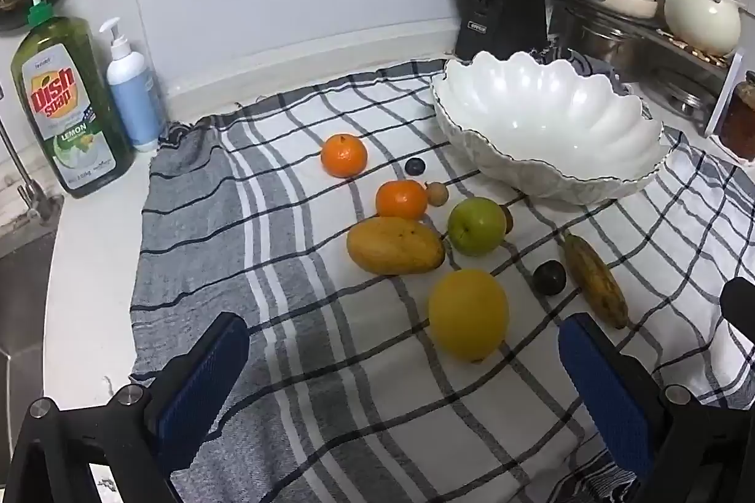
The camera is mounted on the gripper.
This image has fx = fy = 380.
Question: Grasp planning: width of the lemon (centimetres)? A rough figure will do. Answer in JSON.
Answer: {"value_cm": 5}

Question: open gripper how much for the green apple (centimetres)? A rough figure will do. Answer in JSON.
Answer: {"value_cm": 5}

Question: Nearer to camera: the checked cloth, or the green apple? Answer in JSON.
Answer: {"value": "checked cloth"}

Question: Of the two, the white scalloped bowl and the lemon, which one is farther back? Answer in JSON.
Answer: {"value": "white scalloped bowl"}

